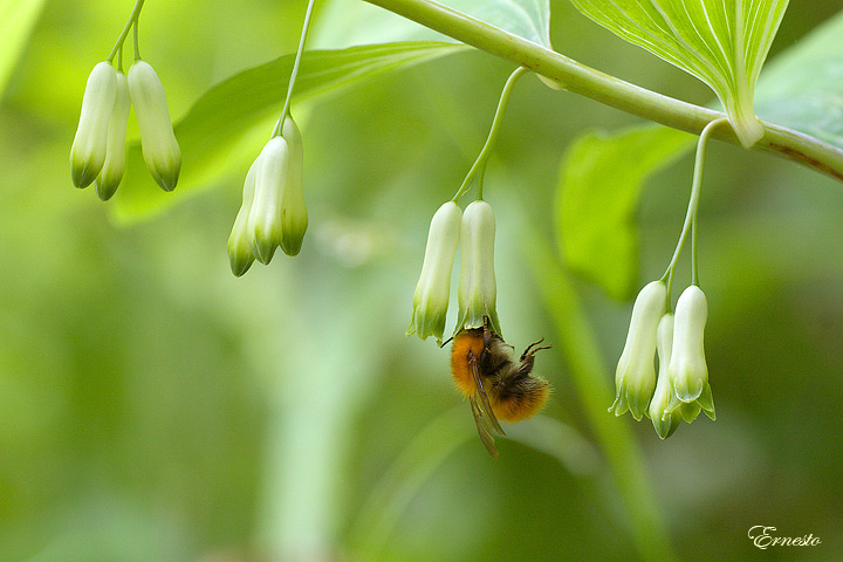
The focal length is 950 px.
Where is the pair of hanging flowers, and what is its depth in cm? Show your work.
Location: (672, 360)
Endpoints: (659, 436), (664, 282)
Span in pixels = √((664 - 659)² + (436 - 282)²) = 154 px
Real span ≈ 1.8 cm
Depth = focal length × real span / span in pixels = 950 × 1.8 / 154 = 11.1 cm
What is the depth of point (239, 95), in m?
0.125
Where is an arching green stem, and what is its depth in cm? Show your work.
Location: (692, 207)
Endpoints: (669, 308), (713, 121)
Span in pixels = √((713 - 669)² + (308 - 121)²) = 192 px
Real span ≈ 2.2 cm
Depth = focal length × real span / span in pixels = 950 × 2.2 / 192 = 10.9 cm
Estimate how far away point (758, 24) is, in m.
0.108
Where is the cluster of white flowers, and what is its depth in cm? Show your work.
Location: (271, 203)
Endpoints: (241, 274), (292, 117)
Span in pixels = √((292 - 241)² + (274 - 117)²) = 165 px
Real span ≈ 1.9 cm
Depth = focal length × real span / span in pixels = 950 × 1.9 / 165 = 10.9 cm
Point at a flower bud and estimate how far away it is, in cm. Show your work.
Location: (436, 273)
Endpoints: (424, 338), (450, 201)
Span in pixels = √((450 - 424)² + (338 - 201)²) = 139 px
Real span ≈ 1.7 cm
Depth = focal length × real span / span in pixels = 950 × 1.7 / 139 = 11.6 cm
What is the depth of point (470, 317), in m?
0.116
